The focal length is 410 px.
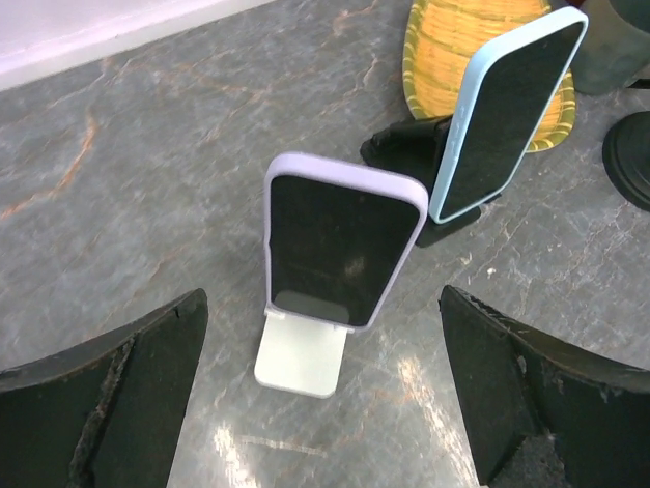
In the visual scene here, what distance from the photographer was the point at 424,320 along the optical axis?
345 millimetres

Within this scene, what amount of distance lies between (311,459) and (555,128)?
1.181 feet

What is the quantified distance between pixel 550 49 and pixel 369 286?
0.526 ft

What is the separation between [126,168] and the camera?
0.360 m

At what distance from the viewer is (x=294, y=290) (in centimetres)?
26.0

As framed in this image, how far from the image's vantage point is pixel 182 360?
0.125 m

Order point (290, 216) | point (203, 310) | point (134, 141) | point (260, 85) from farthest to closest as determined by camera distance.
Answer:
point (260, 85)
point (134, 141)
point (290, 216)
point (203, 310)

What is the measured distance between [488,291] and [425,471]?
15.8 centimetres

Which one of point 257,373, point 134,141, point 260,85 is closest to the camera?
point 257,373

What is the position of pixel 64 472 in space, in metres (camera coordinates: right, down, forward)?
(-0.046, 0.040, 0.070)

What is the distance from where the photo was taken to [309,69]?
40.6 centimetres

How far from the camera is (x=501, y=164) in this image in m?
0.293

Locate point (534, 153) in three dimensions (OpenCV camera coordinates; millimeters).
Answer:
(209, -90, 403)

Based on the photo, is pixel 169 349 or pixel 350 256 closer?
pixel 169 349

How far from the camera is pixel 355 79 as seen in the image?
1.337 feet

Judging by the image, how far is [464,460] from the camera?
31.7cm

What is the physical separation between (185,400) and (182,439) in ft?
0.702

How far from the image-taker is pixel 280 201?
0.623 feet

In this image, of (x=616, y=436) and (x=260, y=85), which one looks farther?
(x=260, y=85)

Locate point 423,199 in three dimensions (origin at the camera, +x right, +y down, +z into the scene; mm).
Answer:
(43, -19, 176)

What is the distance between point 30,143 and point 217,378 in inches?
10.46

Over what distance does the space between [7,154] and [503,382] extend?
0.425m

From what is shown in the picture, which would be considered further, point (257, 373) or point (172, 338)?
point (257, 373)
